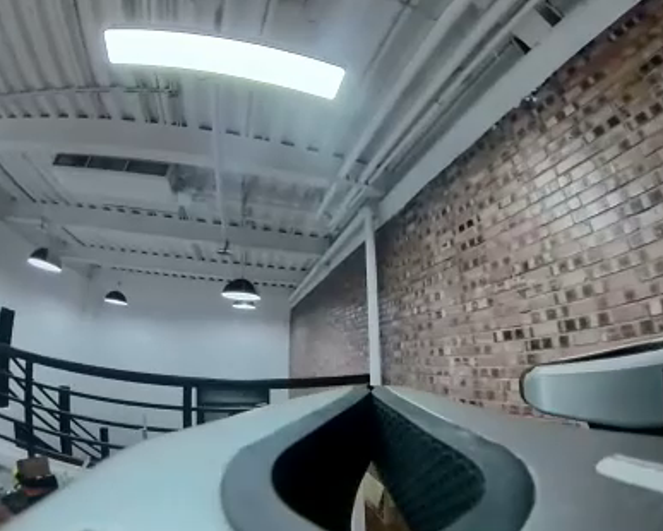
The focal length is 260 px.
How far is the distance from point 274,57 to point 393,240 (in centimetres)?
173.5

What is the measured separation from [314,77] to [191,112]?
1490 mm

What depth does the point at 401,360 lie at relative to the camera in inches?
77.16

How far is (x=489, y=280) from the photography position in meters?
1.239

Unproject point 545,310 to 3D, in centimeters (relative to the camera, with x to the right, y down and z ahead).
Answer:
(93.6, 20.7, 89.9)

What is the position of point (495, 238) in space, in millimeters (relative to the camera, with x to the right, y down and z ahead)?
(881, -145, 1214)

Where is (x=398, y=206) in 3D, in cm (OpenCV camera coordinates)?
(61.2, -55.3, 229.9)

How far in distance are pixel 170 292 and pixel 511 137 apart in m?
7.715

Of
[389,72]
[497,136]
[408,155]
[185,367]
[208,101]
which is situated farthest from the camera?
[185,367]

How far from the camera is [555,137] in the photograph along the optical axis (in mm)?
869

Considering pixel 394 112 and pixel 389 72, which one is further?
pixel 394 112

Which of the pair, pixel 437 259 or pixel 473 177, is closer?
pixel 473 177

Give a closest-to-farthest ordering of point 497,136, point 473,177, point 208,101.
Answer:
1. point 497,136
2. point 473,177
3. point 208,101

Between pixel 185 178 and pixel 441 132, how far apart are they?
2740mm

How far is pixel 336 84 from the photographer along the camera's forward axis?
3.723 ft

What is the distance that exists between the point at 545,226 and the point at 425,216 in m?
0.997

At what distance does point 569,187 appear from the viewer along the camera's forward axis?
81.7cm

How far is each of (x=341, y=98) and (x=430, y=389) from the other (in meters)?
2.315

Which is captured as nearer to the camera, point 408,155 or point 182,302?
point 408,155

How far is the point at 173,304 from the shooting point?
21.220 ft

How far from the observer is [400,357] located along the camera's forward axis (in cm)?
199.5

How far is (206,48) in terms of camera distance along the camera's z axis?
0.935m

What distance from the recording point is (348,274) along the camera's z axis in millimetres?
3406
